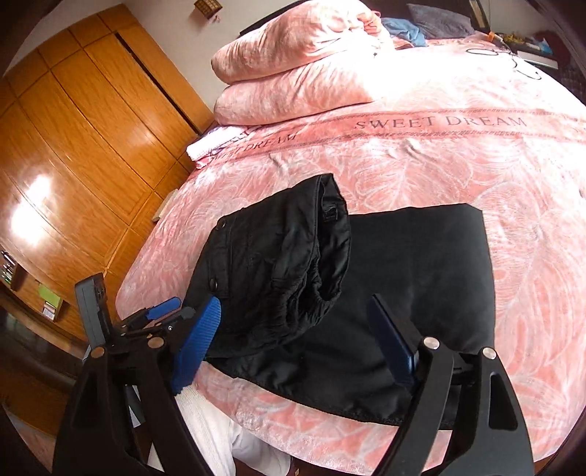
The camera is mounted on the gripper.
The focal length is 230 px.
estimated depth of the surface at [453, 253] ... 16.3 centimeters
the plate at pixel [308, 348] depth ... no plate in this image
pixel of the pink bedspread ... [439, 154]
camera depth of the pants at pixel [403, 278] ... 18.0 centimeters
